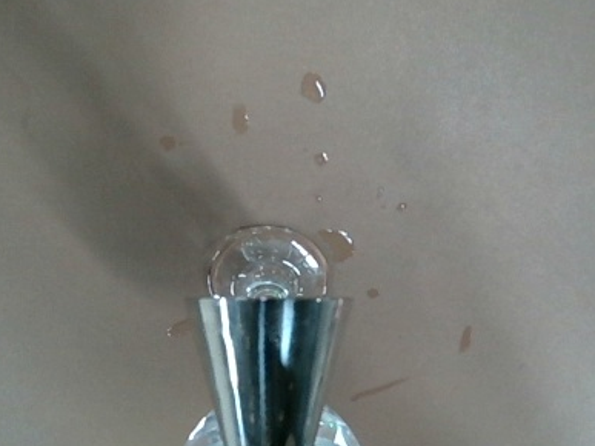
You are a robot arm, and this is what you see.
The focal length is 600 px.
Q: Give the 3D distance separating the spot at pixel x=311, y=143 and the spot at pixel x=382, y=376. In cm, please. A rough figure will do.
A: 17 cm
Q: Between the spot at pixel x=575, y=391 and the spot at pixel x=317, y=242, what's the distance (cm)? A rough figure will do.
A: 22 cm
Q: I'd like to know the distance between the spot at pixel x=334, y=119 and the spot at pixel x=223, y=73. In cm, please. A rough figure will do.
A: 5 cm
